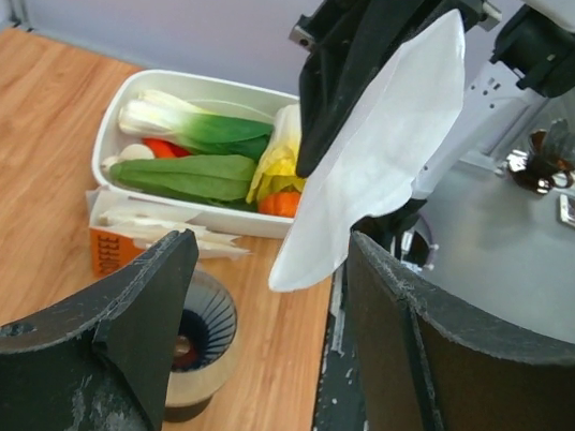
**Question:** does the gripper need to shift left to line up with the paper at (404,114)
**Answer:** No

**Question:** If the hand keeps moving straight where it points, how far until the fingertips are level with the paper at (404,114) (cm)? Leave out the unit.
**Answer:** 5.7

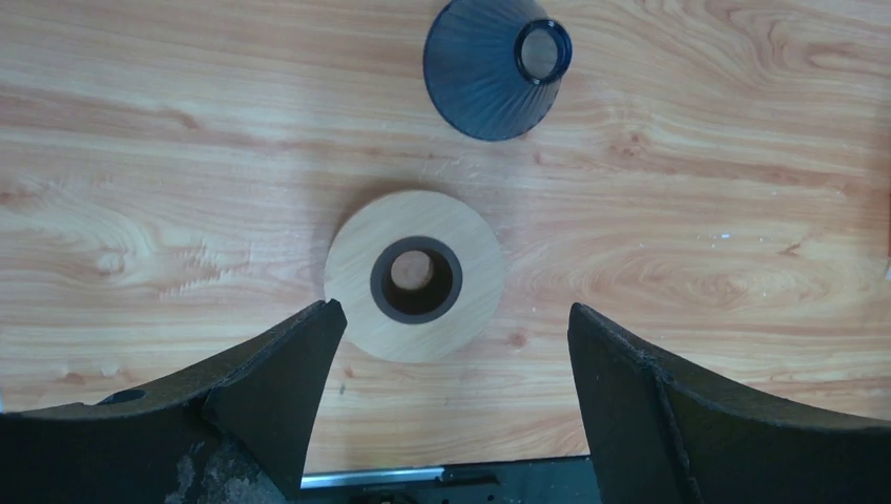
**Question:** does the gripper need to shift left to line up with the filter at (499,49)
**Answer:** No

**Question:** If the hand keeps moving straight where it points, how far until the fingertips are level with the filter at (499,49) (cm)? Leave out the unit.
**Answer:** 15.3

